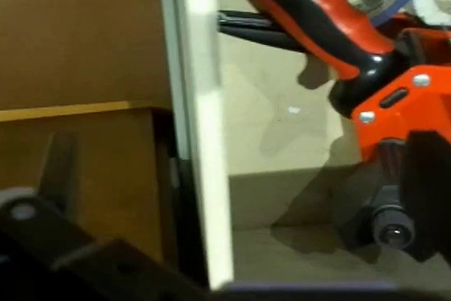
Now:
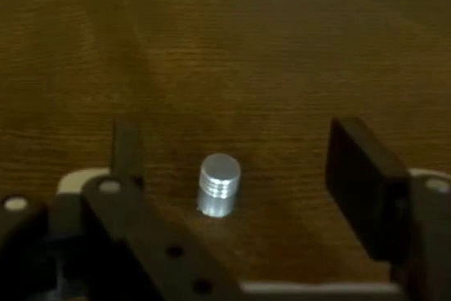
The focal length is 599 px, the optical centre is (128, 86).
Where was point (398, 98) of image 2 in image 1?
hidden
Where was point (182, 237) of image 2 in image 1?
on the gripper
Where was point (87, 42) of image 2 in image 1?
out of view
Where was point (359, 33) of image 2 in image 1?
[29, 166]
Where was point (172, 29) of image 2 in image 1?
out of view
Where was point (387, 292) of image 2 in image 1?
on the gripper
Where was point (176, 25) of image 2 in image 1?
out of view
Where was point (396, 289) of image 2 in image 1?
on the gripper
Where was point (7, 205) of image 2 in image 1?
on the gripper
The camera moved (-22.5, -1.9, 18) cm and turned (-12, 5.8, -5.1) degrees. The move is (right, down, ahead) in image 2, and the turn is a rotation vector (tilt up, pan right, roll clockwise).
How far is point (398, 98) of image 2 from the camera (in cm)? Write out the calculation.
In image 1: hidden, so can't triangulate
Depth ≈ 23.2 cm
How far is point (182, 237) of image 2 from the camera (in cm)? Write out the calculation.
In image 1: it moves with the camera, so can't triangulate
Depth ≈ 9.9 cm
